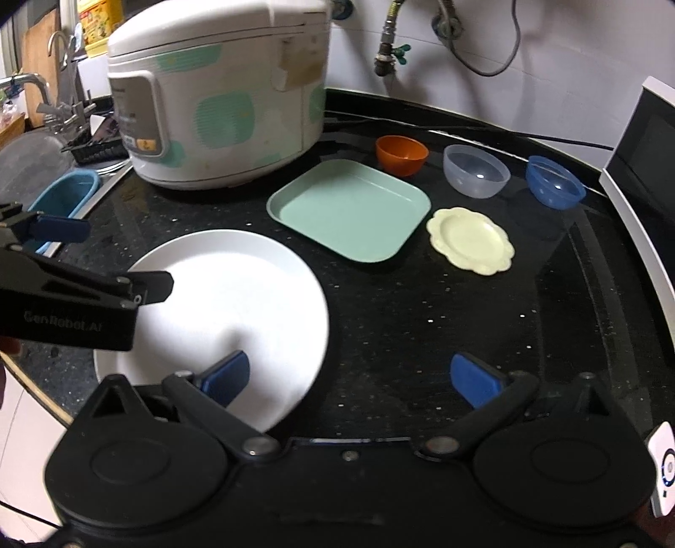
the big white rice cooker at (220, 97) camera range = 9.0 inches
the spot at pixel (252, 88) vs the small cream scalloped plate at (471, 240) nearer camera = The spot at pixel (252, 88)
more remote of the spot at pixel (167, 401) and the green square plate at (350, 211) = The green square plate at (350, 211)
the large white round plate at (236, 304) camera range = 9.1 inches
